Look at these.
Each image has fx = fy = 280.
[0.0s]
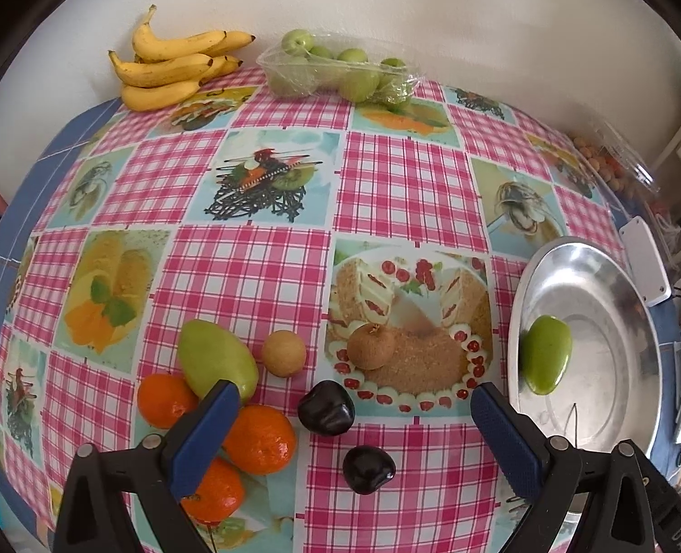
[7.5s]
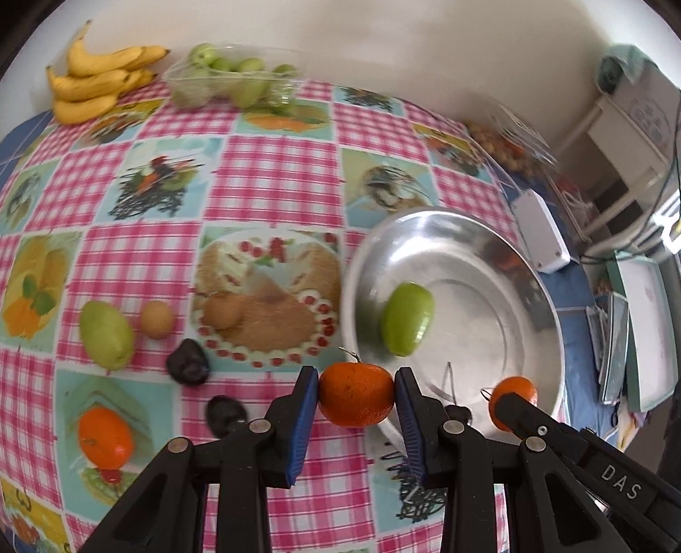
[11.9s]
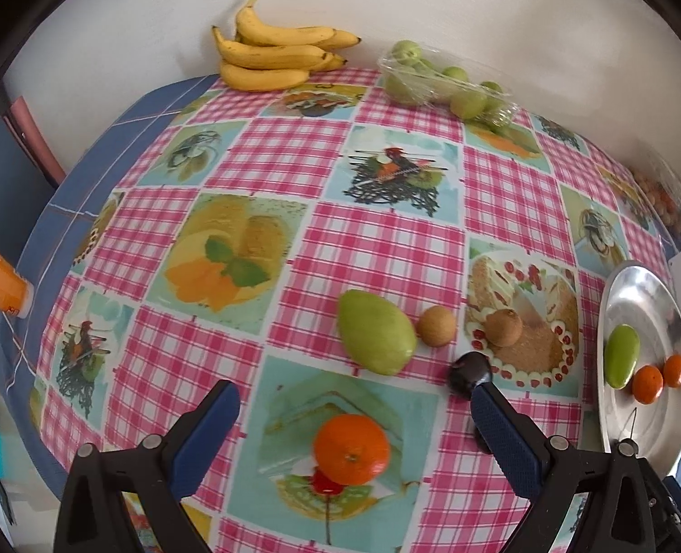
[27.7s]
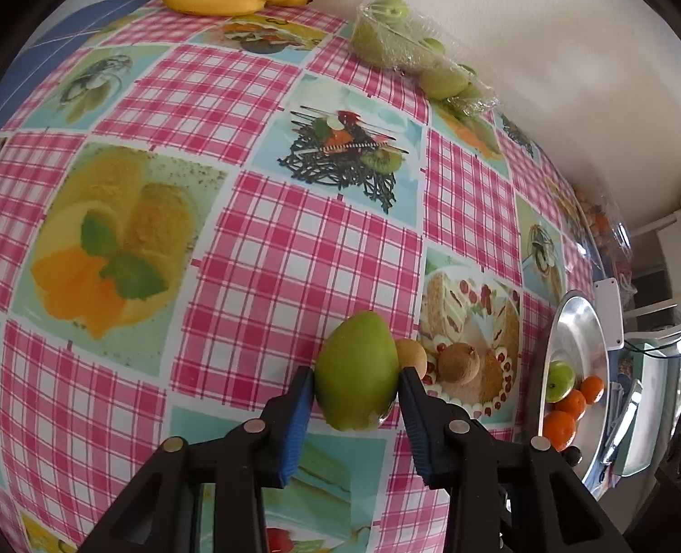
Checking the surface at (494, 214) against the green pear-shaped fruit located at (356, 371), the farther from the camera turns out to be the surface at (494, 214).
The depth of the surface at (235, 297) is 5.0 inches.
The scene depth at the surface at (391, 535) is 4.4 inches.
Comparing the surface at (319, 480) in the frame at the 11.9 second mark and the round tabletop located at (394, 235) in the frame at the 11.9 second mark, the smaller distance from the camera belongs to the surface at (319, 480) in the frame at the 11.9 second mark.
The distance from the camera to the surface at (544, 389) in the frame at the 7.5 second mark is 7.8 inches.
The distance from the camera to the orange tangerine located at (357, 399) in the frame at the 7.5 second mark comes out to 4.2 inches.
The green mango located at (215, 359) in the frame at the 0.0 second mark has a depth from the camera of 4.8 inches.
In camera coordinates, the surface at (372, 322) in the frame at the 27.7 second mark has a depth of 4.6 inches.
